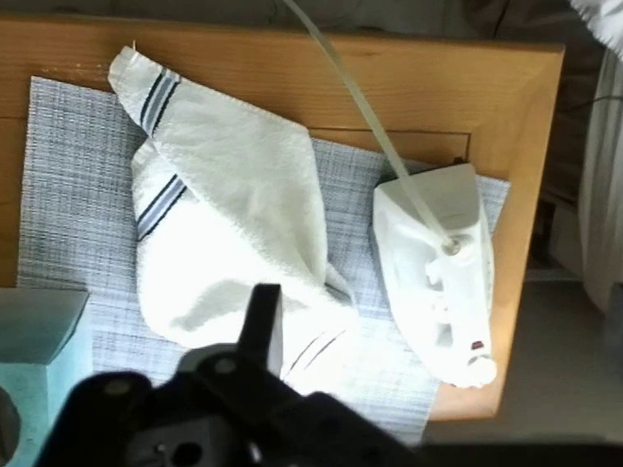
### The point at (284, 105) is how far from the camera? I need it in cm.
54.5 cm

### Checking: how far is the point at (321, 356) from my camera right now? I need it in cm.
63.1 cm

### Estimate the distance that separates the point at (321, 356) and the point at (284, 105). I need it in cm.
26.1 cm

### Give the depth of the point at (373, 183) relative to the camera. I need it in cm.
58.1 cm

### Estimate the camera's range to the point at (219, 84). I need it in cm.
53.2 cm

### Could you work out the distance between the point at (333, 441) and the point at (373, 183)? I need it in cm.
50.3 cm

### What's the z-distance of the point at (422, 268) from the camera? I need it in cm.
55.6 cm

